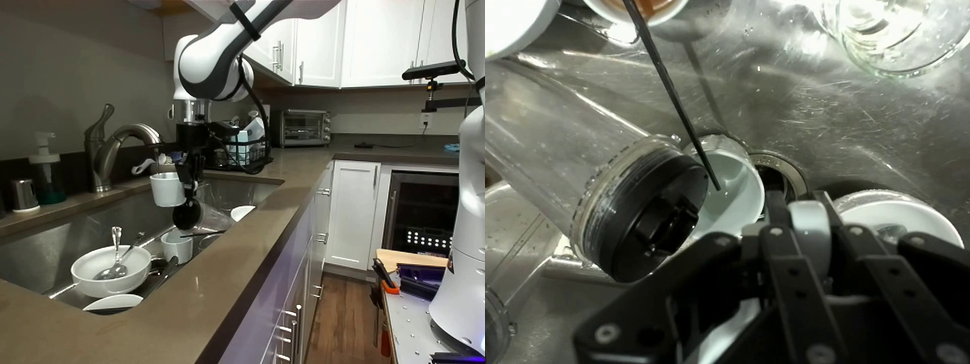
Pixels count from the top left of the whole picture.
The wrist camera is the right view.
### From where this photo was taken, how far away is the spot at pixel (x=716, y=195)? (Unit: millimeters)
378mm.

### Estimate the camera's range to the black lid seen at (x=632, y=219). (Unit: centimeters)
22cm.

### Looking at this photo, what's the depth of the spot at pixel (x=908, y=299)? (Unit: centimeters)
9cm.

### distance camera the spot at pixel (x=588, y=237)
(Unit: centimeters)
23cm.

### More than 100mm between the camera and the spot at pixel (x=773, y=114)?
Yep.

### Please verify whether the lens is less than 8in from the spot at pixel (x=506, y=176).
Nope.

